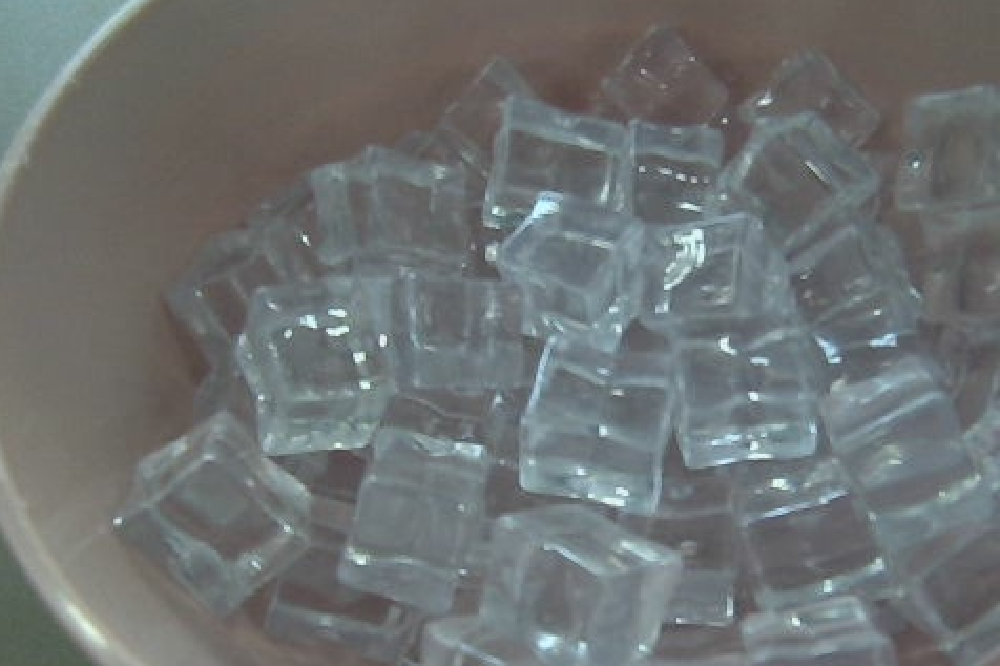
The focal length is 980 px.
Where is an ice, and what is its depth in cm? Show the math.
Position in the image: (211, 511)
Edge pixels: (153, 452), (275, 574)
Size in the image = √((275 − 153)² + (574 − 452)²) = 173 px
Physical size ≈ 3.0 cm
Depth = focal length × physical size / size in the image = 980 × 3.0 / 173 = 17.0 cm
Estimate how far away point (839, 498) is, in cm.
17.9
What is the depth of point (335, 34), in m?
0.216
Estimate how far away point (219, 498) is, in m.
0.168
